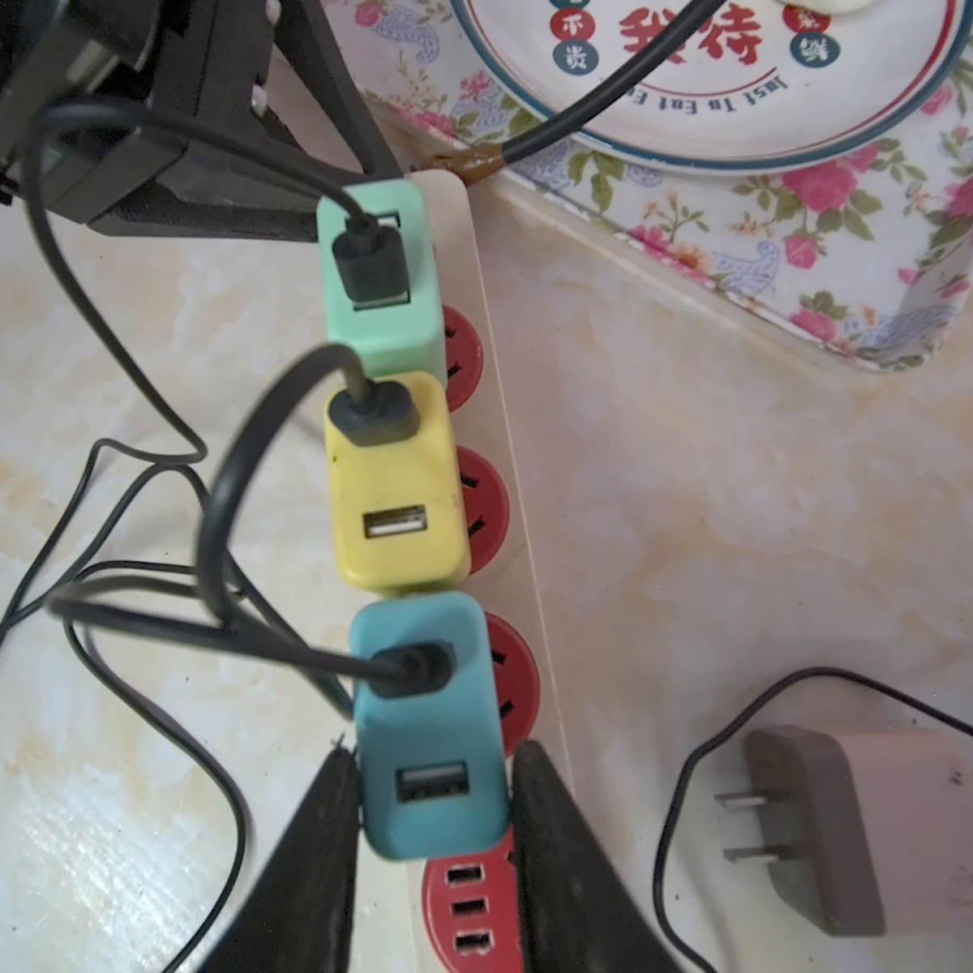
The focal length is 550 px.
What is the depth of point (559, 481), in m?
0.190
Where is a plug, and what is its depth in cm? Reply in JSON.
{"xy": [877, 849], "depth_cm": 13.4}
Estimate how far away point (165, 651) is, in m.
0.179
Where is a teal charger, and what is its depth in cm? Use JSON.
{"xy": [429, 741], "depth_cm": 9.1}
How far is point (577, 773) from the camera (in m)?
0.166
